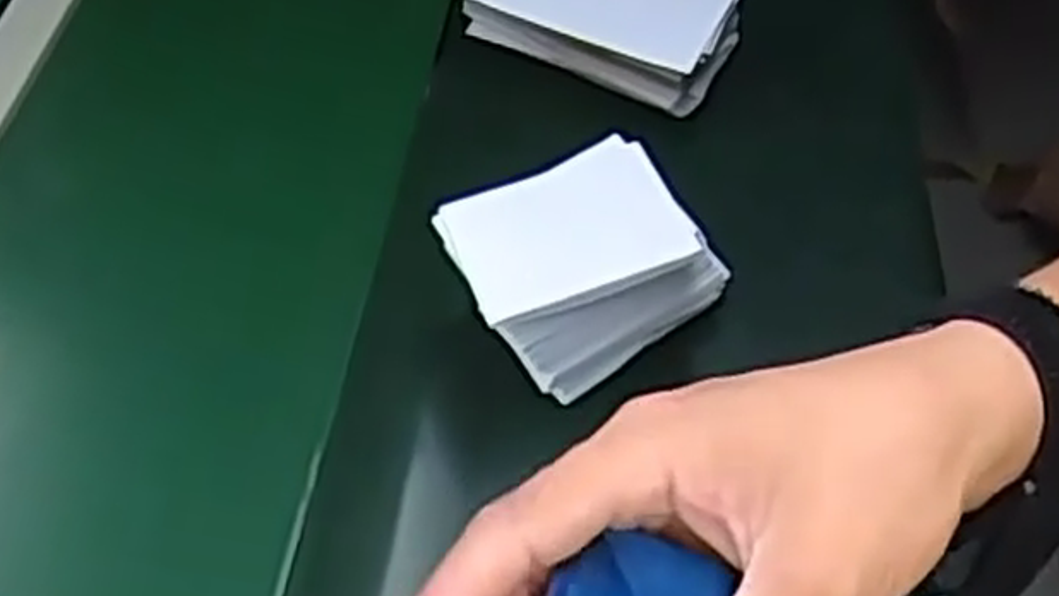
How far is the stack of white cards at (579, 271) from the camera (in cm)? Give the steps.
Endpoints: (445, 203), (580, 398)
True size ≈ 11.8 cm
Size in the image = √((580 − 445)² + (398 − 203)²) = 237 px
Focal length ≈ 1270 px
Depth = focal length × true size / size in the image = 1270 × 11.8 / 237 = 63.2 cm
